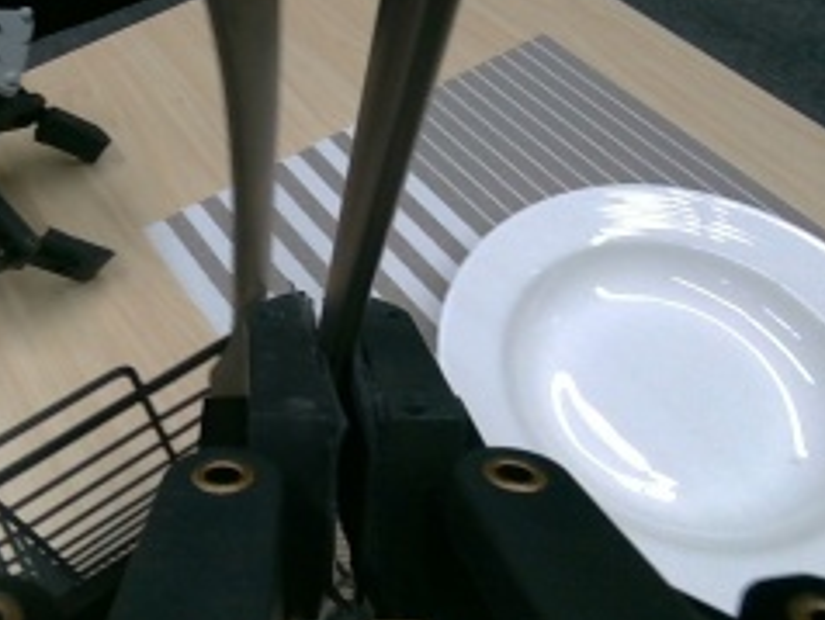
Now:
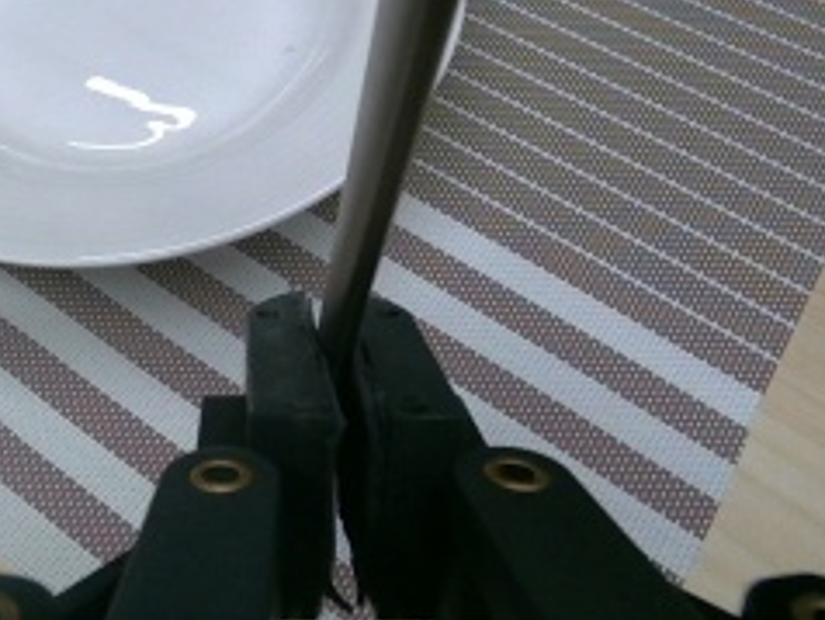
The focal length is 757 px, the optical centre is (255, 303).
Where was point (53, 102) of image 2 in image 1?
[606, 445]
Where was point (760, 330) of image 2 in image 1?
out of view
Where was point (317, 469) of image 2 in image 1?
on the gripper
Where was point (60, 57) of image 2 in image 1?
[612, 409]
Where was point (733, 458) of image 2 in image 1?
out of view
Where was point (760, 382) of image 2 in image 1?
out of view
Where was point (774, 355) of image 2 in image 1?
out of view
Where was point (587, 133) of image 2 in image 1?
out of view
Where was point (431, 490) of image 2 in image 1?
on the gripper
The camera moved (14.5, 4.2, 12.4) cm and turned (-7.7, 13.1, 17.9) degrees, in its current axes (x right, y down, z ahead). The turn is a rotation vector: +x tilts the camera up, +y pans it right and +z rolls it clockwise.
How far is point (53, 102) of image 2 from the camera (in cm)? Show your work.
Match in image 1: (606, 445)
Lens distortion: small
Without the rotation = (606, 445) rotated by (7.7, -13.1, -17.9) degrees = (422, 257)
Shift in x = 422 - 53 = 369 px
Pixels from centre = 422 - 255 = 167 px
Depth = (focal length * move right - pixels from centre * move ahead) / shift = (757 * 14.5 - 167 * 12.4) / 369 = (10976.5 - 2070.8) / 369 = 8905.7 / 369 = 24.1 cm
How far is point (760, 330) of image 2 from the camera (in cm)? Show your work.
Match in image 1: out of view, so can't triangulate
Estimated depth: about 20.9 cm
